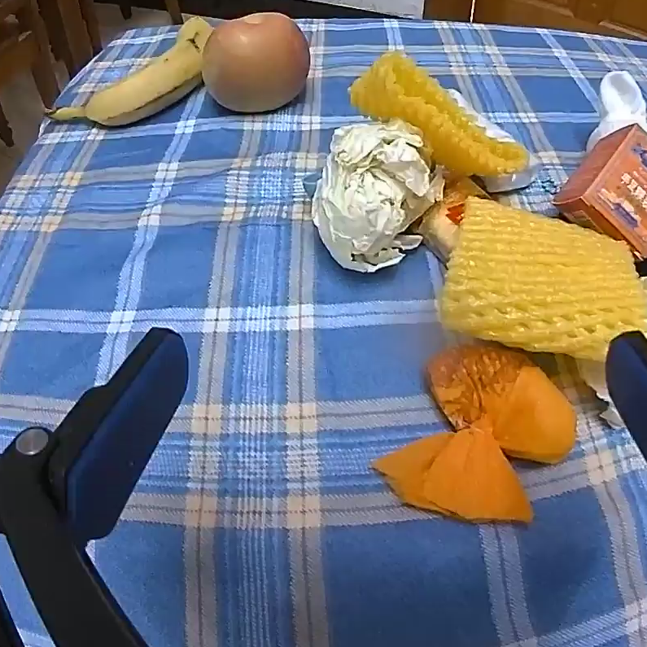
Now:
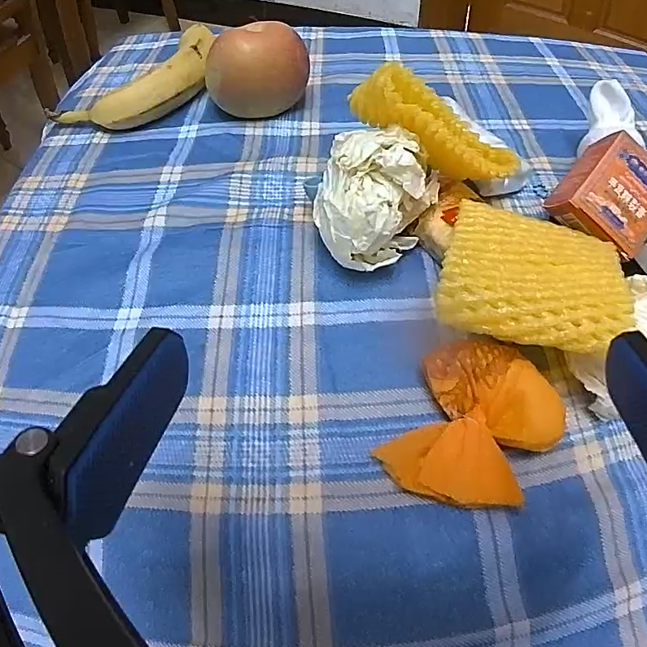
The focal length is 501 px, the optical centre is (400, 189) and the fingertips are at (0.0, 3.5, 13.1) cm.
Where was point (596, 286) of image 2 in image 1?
[611, 289]
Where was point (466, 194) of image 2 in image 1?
[473, 190]
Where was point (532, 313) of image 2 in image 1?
[542, 318]
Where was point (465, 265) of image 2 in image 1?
[471, 267]
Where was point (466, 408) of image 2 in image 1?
[473, 418]
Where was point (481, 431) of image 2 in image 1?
[488, 442]
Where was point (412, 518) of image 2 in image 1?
[415, 532]
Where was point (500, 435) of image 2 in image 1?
[507, 446]
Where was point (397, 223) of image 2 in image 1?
[400, 221]
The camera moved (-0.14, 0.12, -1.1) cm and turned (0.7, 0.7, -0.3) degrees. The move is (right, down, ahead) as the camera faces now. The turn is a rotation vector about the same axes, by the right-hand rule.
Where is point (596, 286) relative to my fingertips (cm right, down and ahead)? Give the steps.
In image 1: (611, 289)
Lens distortion: large, but it has little effect on this depth
Without the rotation = (611, 289) rotated by (-0.7, -0.7, 0.3) degrees = (604, 296)
Disparity in y = 296 − 286 = 10 px
Pixels from centre = 296 − 189 = 107 px
Depth = (focal length × move down − pixels from centre × move ahead) / disparity = (501 × 0.12 − 107 × (-1.1)) / 10 = (60.12 − (-117.7)) / 10 = 177.82 / 10 = 17.8 cm
Right of the camera ≈ 7.5 cm
Down from the camera ≈ 3.7 cm
Offset = (right, down, depth) − fingertips = (7.5, 3.7, 17.8) − (0.0, 3.5, 13.1) = (7.5, 0.2, 4.7) cm
Between the fingers? no
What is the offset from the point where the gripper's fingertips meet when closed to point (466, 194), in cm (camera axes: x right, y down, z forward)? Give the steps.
In image 1: (473, 190)
Lens distortion: small
Without the rotation = (473, 190) rotated by (-0.7, -0.7, 0.3) degrees = (467, 196)
Disparity in y = 196 − 194 = 2 px, too small to triangulate
Depth ≈ 26.2 cm
Right of the camera = (x − centre x) × depth / focal length = (466 − 400) × 26.2 / 501 = 3.5 cm
Down from the camera = (y − centre y) × depth / focal length = (194 − 189) × 26.2 / 501 = 0.3 cm
Offset = (right, down, depth) − fingertips = (3.5, 0.3, 26.2) − (0.0, 3.5, 13.1) = (3.5, -3.2, 13.1) cm
Between the fingers? no
